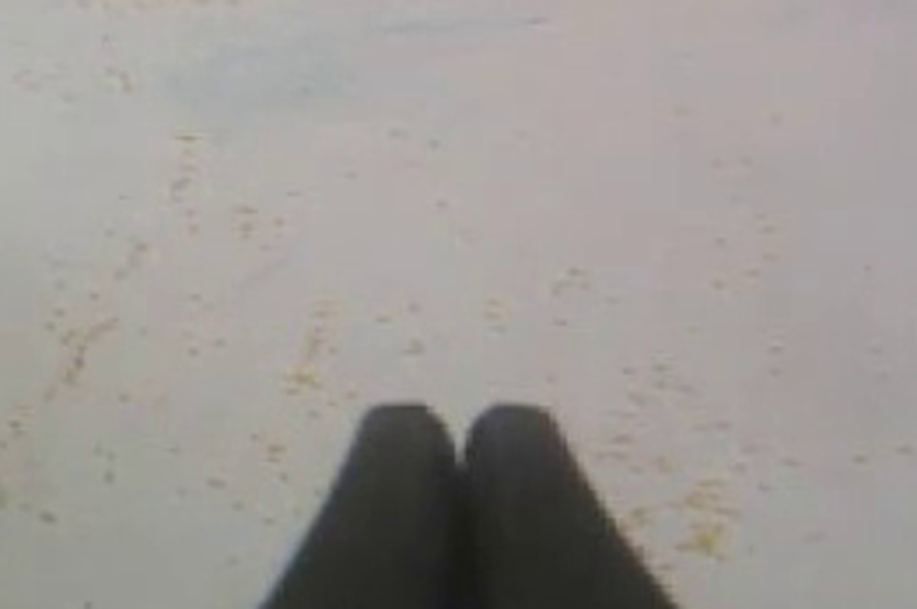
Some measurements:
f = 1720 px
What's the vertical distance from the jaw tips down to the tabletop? 158 millimeters.
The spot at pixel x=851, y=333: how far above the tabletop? 0 millimeters.
